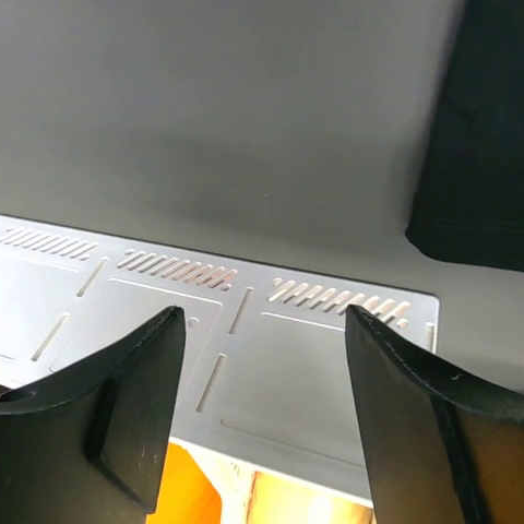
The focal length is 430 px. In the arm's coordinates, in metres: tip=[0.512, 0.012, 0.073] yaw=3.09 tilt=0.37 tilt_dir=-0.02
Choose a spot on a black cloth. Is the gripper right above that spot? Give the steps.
Black cloth: pixel (511, 191)
Going straight down, the gripper lands at: (307, 223)
Error right in the picture ≈ 0.064 m
Error up in the picture ≈ 0.038 m
Picture right, in the arm's axes = (cos(yaw), sin(yaw)) = (cos(3.09), sin(3.09)) = (-0.999, 0.052)
Picture up, in the arm's axes = (-sin(yaw), cos(yaw)) = (-0.052, -0.999)
Move = error right * picture right + error up * picture up = 0.064 * (-0.999, 0.052) + 0.038 * (-0.052, -0.999) = (-0.066, -0.035) m
Goal = tip + move = (0.512, 0.012) + (-0.066, -0.035) = (0.446, -0.023) m
Length of the move = sqrt((-0.066)^2 + (-0.035)^2) = 0.075 m
Lined up (within 0.02 m)? 0.075 >= 0.02, so no
